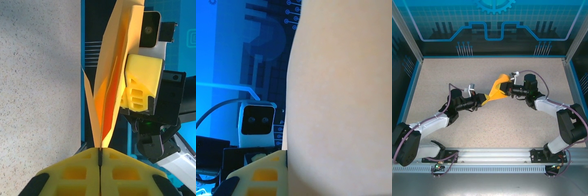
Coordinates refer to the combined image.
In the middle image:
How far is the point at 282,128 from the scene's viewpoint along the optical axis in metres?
0.766

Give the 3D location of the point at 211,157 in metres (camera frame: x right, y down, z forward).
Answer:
(-0.131, 0.093, 0.244)

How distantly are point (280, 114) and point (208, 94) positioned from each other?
12.75 inches

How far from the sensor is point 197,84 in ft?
2.068

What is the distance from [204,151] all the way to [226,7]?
58.8 centimetres

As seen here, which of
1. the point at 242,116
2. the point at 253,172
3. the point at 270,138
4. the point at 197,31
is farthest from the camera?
the point at 197,31

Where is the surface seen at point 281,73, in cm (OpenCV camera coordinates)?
(-5.8, -11.0, 71.2)

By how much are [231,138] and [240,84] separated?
0.248 m

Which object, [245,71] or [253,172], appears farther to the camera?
[245,71]

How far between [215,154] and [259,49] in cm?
51.9

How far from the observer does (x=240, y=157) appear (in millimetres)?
197

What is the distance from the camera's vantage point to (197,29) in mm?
596

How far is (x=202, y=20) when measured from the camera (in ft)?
1.954

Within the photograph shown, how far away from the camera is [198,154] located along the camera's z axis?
0.237m

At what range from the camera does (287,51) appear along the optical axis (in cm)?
69.8

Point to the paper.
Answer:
[351, 98]

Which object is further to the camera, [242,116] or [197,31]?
[197,31]

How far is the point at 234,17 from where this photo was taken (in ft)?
2.066
